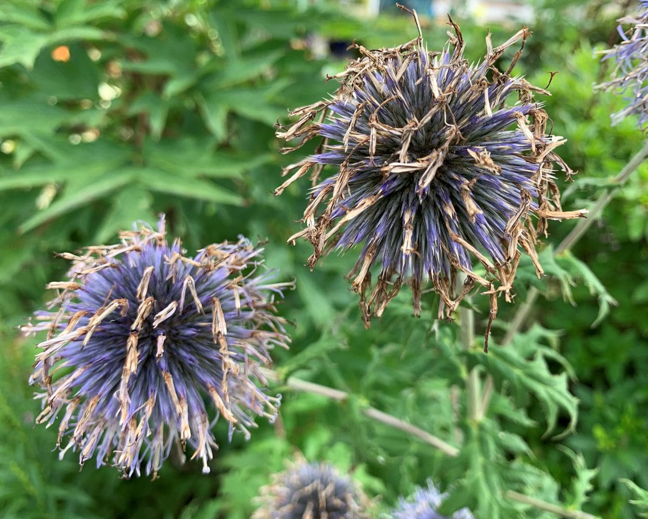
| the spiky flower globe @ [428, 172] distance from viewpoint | 93 millimeters. |
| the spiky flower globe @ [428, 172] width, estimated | 43 millimeters. |
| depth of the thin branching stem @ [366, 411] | 139 millimeters. |
